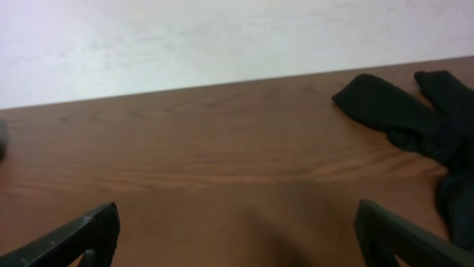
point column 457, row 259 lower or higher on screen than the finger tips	lower
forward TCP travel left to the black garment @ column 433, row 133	23.1 cm
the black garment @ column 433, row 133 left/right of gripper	right
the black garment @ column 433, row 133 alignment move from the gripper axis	27.5 cm right, 6.7 cm down
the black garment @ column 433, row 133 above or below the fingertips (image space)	above
